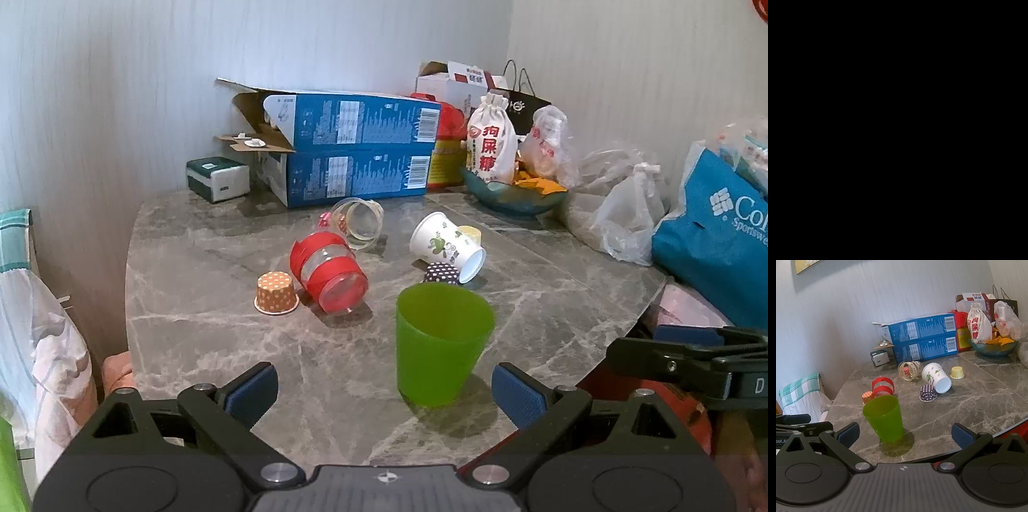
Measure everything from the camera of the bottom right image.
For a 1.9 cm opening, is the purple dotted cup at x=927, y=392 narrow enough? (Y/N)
N
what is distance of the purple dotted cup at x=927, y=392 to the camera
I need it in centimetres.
Roughly 38.8 cm
